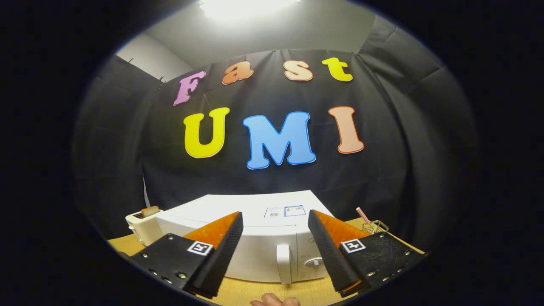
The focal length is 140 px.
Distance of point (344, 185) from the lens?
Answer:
Looks like 60.2 cm.
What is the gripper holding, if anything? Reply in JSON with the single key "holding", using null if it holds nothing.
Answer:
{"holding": null}
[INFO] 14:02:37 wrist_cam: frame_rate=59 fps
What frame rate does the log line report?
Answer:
59 fps
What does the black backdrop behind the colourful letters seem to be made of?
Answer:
Fabric
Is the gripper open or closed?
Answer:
The gripper is open.
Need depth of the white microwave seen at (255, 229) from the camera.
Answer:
20.0 cm.
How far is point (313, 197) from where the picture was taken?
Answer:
Somewhere near 36.1 cm.
